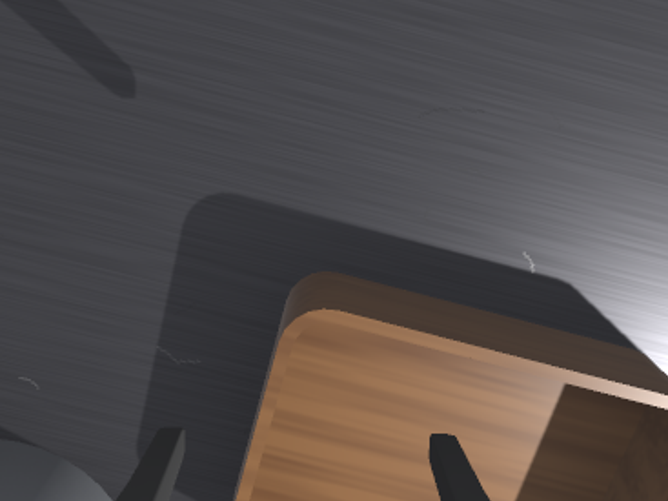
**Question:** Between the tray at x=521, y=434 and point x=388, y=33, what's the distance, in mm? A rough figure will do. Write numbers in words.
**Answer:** One hundred twenty-three millimetres.

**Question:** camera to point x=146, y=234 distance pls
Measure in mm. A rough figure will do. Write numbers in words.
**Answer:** One hundred ninety-one millimetres.

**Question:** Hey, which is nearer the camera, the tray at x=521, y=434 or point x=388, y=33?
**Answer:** Point x=388, y=33.

